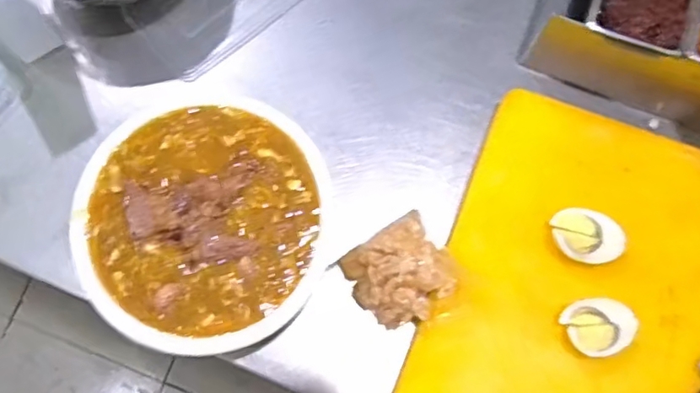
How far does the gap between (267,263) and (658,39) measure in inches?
14.10

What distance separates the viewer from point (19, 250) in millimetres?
503

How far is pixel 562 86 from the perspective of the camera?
570mm

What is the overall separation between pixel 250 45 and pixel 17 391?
1.193 m

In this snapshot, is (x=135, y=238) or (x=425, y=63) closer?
(x=135, y=238)

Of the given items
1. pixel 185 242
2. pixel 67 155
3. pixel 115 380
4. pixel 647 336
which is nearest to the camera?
pixel 185 242

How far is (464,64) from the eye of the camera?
576mm

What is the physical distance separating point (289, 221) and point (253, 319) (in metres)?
0.077

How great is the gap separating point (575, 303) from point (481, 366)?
0.085 meters

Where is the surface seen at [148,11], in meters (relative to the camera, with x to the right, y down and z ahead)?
(-0.205, -0.189, 0.570)

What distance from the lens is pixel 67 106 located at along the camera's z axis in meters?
0.539

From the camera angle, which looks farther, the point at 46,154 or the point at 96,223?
the point at 46,154

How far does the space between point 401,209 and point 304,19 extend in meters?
0.215

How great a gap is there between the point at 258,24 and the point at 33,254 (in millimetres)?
307

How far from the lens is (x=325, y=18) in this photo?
0.583 metres

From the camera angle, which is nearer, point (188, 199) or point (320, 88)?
point (188, 199)

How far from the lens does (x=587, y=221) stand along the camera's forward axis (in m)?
0.486

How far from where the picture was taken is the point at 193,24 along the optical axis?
1.871 ft

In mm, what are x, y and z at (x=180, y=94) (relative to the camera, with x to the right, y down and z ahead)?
(-164, -99, 546)

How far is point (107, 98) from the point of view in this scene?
0.543 meters

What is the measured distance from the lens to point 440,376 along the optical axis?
0.466 m

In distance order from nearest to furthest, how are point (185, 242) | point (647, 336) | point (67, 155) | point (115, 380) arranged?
point (185, 242) < point (647, 336) < point (67, 155) < point (115, 380)

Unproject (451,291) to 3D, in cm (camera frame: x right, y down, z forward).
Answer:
(7.7, 7.3, 47.1)
